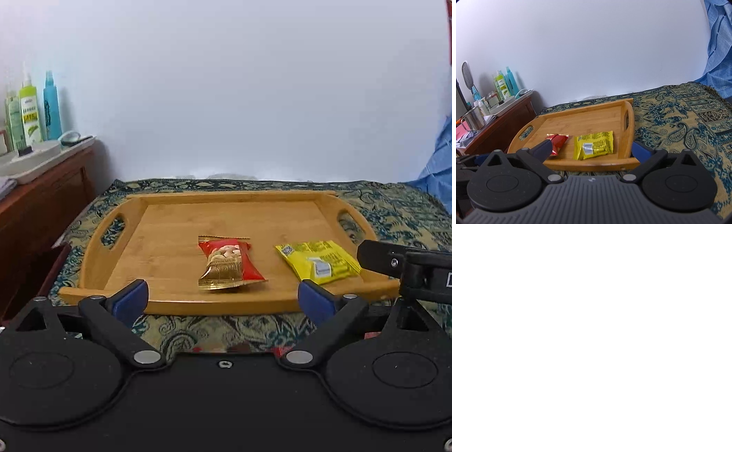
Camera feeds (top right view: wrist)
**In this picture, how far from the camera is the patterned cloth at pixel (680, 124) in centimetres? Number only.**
25.5

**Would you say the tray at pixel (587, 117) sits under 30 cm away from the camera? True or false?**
false

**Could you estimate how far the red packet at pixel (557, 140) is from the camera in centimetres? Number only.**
29.0

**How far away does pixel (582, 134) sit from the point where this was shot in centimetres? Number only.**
33.4

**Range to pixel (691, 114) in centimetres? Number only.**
26.8

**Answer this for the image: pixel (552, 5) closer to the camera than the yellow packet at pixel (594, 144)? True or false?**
false

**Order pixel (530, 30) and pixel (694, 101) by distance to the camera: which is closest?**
pixel (694, 101)

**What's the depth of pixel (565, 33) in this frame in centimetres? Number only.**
53.2

